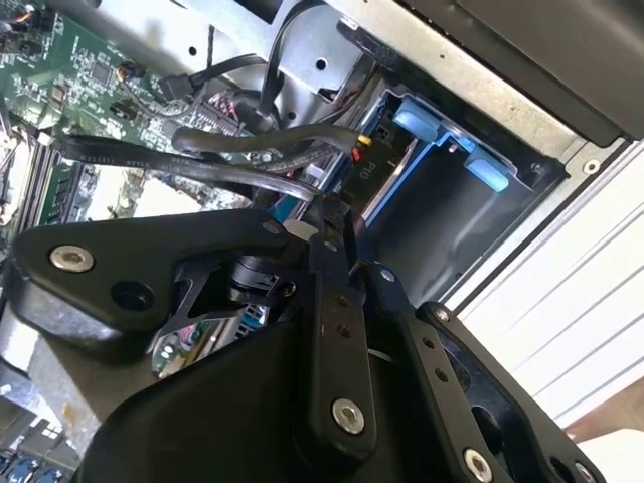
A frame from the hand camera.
[request] Depth comparison between the surface at (143, 102) and the surface at (311, 256): which is farther? Use a full sentence.
[reply] In terms of distance to the camera, between the surface at (143, 102) and the surface at (311, 256) the larger belongs to the surface at (143, 102).
[request] Depth comparison between the surface at (22, 108) and the surface at (301, 298): which is farther? Use a full sentence.
[reply] In terms of distance to the camera, between the surface at (22, 108) and the surface at (301, 298) the larger belongs to the surface at (22, 108).
[request] Depth comparison between the surface at (345, 41) and the surface at (507, 388): which is farther? Use a full sentence.
[reply] In terms of distance to the camera, between the surface at (345, 41) and the surface at (507, 388) the larger belongs to the surface at (345, 41).
